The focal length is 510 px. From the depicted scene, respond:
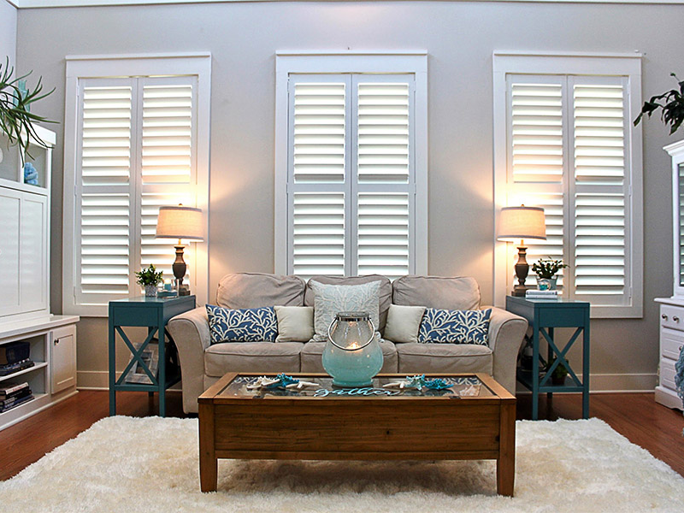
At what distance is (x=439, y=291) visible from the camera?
3808mm

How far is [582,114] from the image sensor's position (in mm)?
4137

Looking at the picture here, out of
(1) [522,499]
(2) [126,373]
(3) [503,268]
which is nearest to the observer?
(1) [522,499]

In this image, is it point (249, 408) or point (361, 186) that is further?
point (361, 186)

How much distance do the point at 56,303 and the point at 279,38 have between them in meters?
2.86

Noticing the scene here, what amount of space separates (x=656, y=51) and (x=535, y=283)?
2144 mm

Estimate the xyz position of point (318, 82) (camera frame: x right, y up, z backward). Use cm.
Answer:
(-19, 141, -413)

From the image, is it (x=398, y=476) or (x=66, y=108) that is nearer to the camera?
(x=398, y=476)

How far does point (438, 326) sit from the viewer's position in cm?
348

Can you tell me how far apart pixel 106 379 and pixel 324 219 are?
221cm

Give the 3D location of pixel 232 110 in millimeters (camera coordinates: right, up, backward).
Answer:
(-893, 1193, -4166)

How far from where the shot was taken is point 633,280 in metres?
4.10

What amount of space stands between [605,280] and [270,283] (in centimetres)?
266

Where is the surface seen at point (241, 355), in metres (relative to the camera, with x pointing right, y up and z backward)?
(-0.64, -0.63, -3.24)

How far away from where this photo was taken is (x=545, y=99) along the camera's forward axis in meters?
4.14

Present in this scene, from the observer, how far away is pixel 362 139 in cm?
413

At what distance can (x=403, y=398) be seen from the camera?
2193 mm

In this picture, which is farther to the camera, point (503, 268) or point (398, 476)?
point (503, 268)

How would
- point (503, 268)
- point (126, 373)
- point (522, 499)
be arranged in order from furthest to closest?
point (503, 268) → point (126, 373) → point (522, 499)

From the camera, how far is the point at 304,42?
4173 mm

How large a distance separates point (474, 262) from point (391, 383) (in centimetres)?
196

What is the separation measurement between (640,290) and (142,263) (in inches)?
158

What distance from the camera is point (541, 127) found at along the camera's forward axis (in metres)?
4.14
